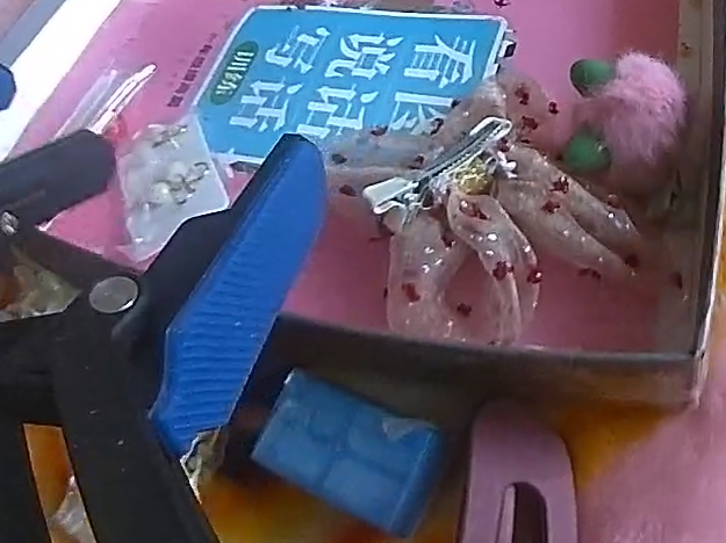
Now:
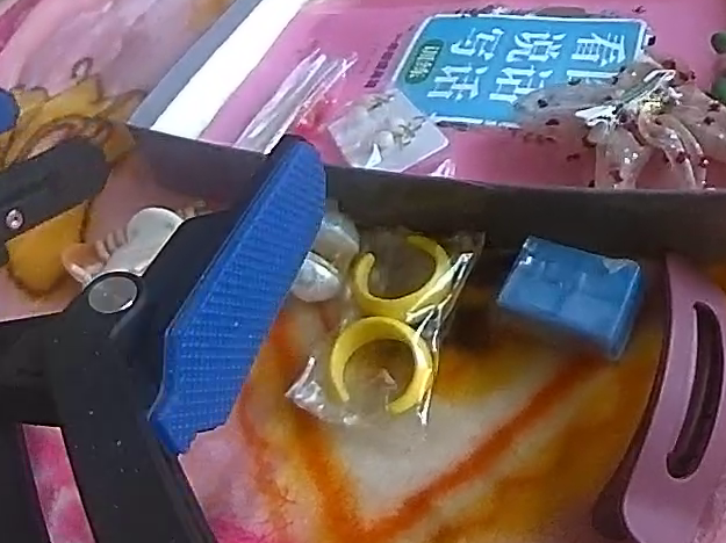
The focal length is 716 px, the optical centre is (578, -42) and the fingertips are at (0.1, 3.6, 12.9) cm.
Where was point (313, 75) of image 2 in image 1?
[105, 93]
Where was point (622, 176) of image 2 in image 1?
[418, 293]
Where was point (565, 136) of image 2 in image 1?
[357, 214]
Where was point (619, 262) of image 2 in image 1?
[405, 425]
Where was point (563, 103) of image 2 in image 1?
[361, 166]
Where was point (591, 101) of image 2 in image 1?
[395, 166]
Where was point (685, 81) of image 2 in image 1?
[528, 136]
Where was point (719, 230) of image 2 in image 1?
[552, 383]
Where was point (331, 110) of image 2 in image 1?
[121, 142]
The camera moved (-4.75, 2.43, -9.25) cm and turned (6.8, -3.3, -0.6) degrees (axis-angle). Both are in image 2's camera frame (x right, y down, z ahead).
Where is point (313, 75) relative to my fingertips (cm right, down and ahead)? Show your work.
Same point in image 1: (105, 93)
Lens distortion: too large to triangulate
Depth by eye ≈ 34.2 cm
Right of the camera ≈ -13.5 cm
Down from the camera ≈ 6.0 cm
Offset = (right, down, depth) − fingertips = (-13.5, 6.0, 34.2) − (0.1, 3.6, 12.9) = (-13.6, 2.4, 21.3) cm
Between the fingers? no
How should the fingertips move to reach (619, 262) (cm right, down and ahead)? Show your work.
Same point in image 1: (405, 425)
Lens distortion: too large to triangulate
Depth by eye ≈ 21.7 cm
Right of the camera ≈ 1.3 cm
Down from the camera ≈ 9.9 cm
Offset = (right, down, depth) − fingertips = (1.3, 9.9, 21.7) − (0.1, 3.6, 12.9) = (1.2, 6.3, 8.8) cm
Between the fingers? no
